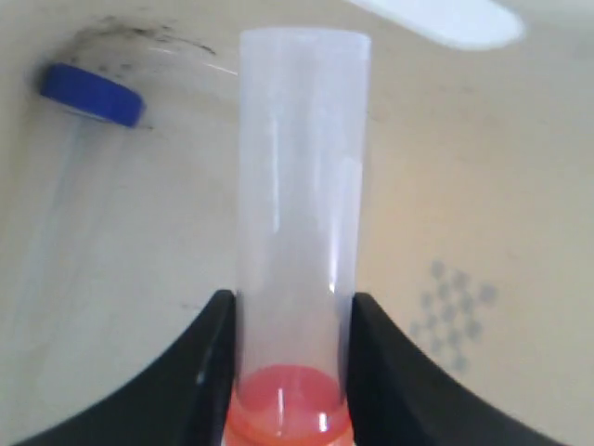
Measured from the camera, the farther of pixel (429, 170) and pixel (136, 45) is pixel (429, 170).
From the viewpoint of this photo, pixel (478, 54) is 244 millimetres away.
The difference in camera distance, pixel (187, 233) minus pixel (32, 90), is 29 millimetres.
